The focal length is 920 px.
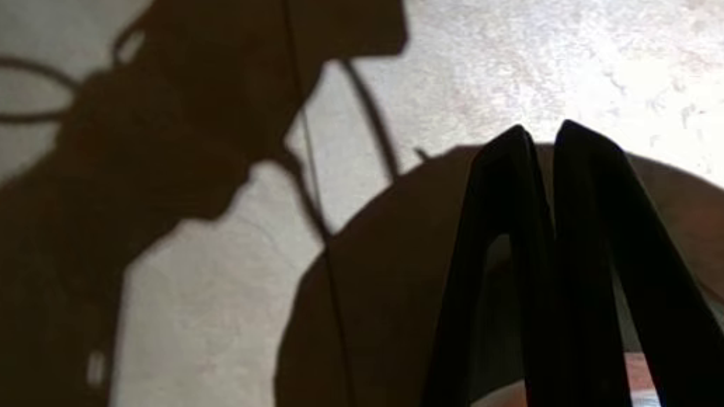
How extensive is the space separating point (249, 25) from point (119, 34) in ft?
0.241

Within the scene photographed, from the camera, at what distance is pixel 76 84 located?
0.543 metres

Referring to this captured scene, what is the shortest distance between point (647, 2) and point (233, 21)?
232 millimetres

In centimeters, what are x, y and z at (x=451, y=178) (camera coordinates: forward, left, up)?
(53.3, -5.2, 1.5)

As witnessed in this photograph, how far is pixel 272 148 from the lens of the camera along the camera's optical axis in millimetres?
539

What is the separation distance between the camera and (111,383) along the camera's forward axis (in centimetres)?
58.2

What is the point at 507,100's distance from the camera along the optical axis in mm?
516

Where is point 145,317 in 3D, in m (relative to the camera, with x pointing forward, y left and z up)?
(0.571, 0.129, -0.069)

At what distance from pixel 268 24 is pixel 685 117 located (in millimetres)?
244

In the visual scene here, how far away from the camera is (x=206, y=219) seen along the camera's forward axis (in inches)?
21.76

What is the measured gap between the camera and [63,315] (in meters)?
0.576

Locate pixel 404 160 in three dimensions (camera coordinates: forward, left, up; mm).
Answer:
(532, -25, 25)

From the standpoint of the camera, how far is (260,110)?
534mm

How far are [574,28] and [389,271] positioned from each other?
178 millimetres

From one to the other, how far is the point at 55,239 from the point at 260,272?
0.123 metres

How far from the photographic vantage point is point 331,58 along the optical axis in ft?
1.715

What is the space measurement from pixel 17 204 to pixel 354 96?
0.688ft

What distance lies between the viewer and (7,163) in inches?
21.94
